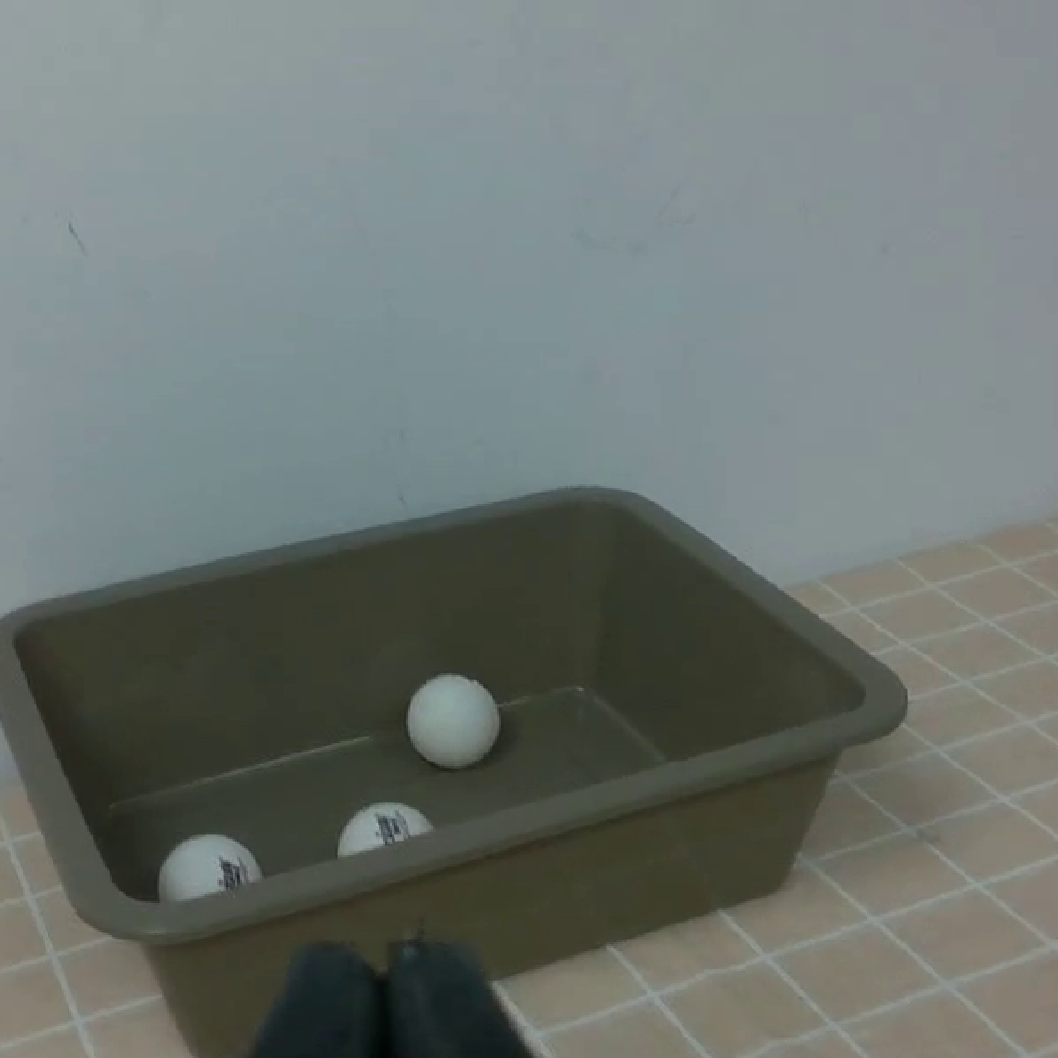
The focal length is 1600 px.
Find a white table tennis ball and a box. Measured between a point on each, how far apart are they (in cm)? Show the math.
White table tennis ball: at (455, 709), depth ≈ 69.9 cm
Box: at (202, 688), depth ≈ 69.6 cm
Gap across the image ≈ 11.0 cm
Depth gap = 69.9 - 69.6 = 0.3 cm
Total distance = √(gap across the image² + depth gap²) = √(11.0² + 0.3²) = 11.0 cm
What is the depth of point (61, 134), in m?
0.60
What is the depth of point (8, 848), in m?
0.69
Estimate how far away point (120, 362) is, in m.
0.65
